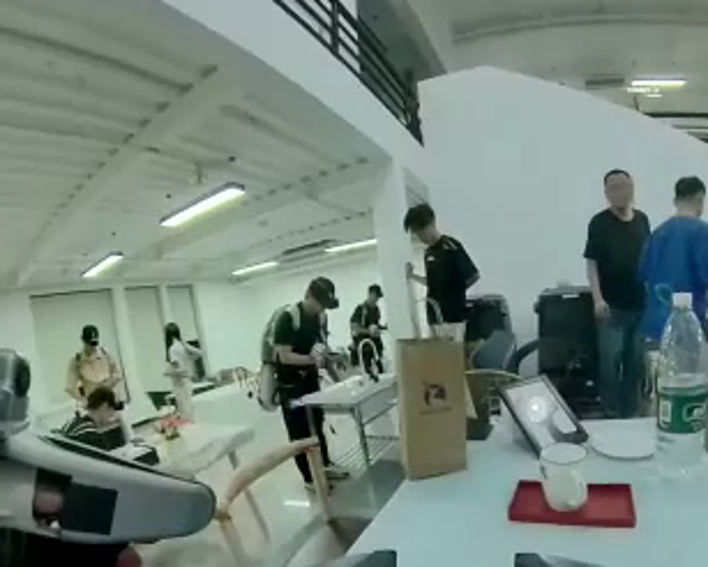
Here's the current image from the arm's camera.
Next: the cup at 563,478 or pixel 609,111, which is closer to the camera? The cup at 563,478.
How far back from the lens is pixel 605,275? Around 6.2 feet.
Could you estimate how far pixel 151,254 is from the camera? Around 18.3 feet.
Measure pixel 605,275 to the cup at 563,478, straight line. Around 6.7 feet.
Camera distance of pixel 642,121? Around 8.6 feet.
